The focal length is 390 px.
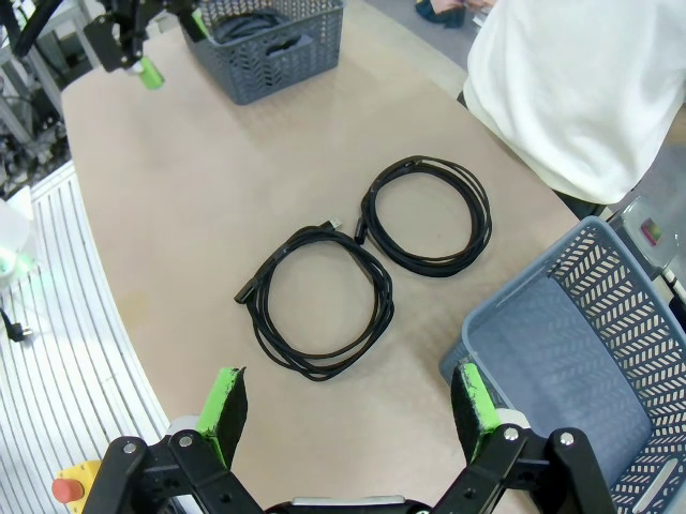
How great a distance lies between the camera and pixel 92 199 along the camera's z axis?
1.651 feet

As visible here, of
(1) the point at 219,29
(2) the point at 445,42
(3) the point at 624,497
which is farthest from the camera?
(2) the point at 445,42

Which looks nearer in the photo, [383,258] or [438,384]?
[438,384]

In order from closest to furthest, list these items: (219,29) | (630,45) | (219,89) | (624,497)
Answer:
(624,497)
(630,45)
(219,89)
(219,29)

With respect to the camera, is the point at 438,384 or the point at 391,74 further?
the point at 391,74

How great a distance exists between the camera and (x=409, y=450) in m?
0.373

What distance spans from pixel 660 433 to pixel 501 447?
1.577 feet

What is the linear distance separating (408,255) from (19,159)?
2.152 meters

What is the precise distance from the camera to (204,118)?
56.8cm

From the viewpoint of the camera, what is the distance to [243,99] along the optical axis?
0.567m

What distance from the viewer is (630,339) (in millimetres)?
368

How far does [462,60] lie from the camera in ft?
6.950

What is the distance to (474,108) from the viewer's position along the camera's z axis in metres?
0.580

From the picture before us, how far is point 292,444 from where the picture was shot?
37.4 centimetres

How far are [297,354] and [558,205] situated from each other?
1.391 ft

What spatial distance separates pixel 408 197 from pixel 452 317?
17.0 cm

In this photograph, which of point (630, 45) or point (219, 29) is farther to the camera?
point (219, 29)

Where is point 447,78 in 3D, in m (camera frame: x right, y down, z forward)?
(0.599, -1.074, 2.007)

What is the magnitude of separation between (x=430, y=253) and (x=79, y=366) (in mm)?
585

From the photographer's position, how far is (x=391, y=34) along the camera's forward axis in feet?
7.207

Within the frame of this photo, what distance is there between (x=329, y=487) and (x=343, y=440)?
5.3 centimetres

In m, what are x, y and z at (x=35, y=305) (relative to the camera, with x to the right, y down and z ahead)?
(-0.588, 0.078, 0.574)

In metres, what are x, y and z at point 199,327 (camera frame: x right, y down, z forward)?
(-0.167, 0.072, 0.427)
